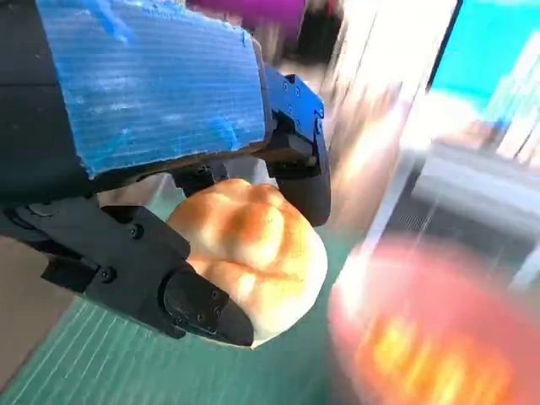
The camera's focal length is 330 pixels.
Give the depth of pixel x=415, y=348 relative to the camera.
Approximately 24.7 cm.
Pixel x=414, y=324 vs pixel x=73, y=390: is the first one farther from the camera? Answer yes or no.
Yes.
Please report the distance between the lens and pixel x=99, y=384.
Approximately 22.6 cm.
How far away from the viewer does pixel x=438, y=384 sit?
Approximately 22.5 cm.
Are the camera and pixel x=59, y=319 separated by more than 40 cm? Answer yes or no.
No.
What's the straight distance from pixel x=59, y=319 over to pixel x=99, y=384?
Approximately 6.6 cm.
